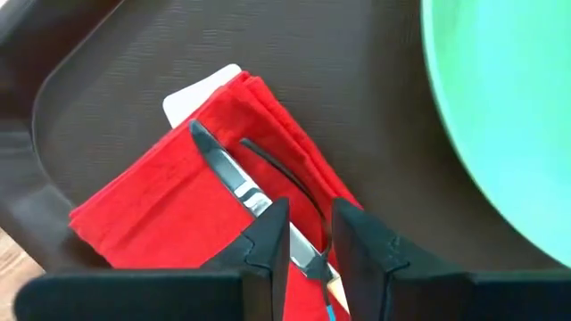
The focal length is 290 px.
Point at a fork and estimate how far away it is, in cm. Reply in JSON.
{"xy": [277, 169], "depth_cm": 14.4}
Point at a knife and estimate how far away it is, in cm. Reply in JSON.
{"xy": [227, 169], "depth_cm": 14.3}
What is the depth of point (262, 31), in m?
0.152
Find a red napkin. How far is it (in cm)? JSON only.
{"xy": [170, 205], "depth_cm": 15.1}
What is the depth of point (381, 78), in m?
0.152
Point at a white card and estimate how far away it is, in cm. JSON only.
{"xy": [201, 89], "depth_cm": 15.4}
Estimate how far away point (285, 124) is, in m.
0.139
